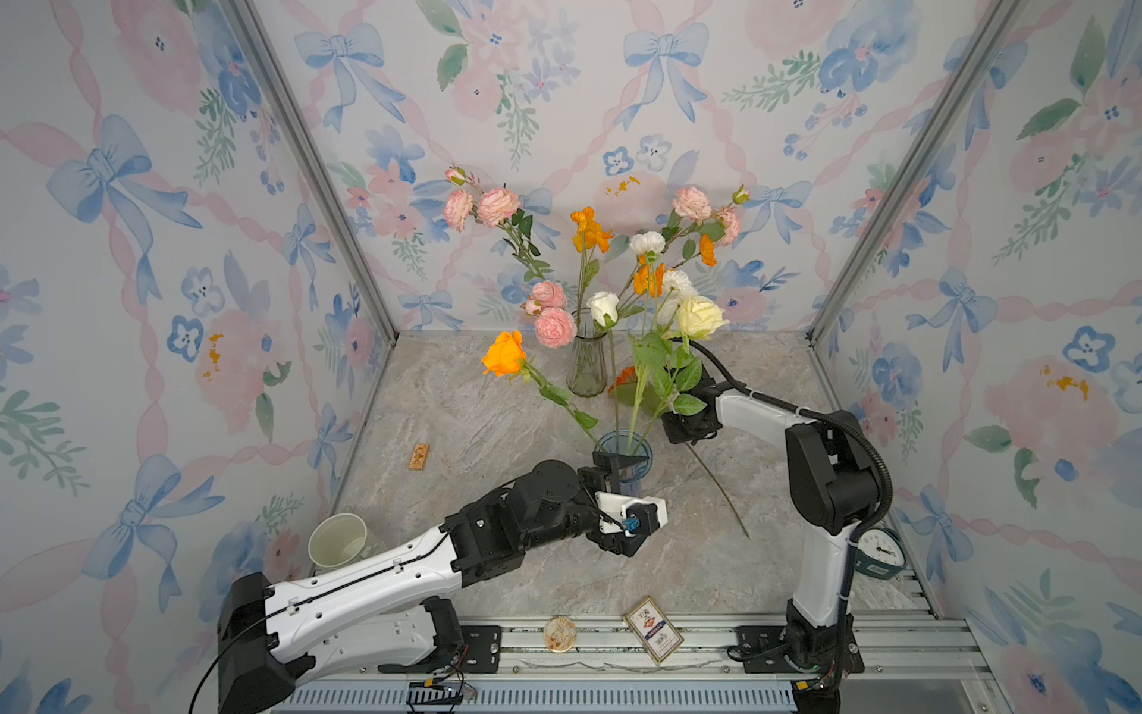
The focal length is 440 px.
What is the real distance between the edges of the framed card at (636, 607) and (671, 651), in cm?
8.6
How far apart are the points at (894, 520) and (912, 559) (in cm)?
8.0
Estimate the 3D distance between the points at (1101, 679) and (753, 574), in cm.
43.9
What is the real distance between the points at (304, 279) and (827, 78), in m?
1.055
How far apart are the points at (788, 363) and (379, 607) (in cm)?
108.4
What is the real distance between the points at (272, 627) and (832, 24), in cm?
113.2
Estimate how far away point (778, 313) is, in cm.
121.6
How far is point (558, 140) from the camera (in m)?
0.885
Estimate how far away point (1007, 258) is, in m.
0.714
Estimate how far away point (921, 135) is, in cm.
85.2
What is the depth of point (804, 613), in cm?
65.5
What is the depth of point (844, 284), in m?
1.112
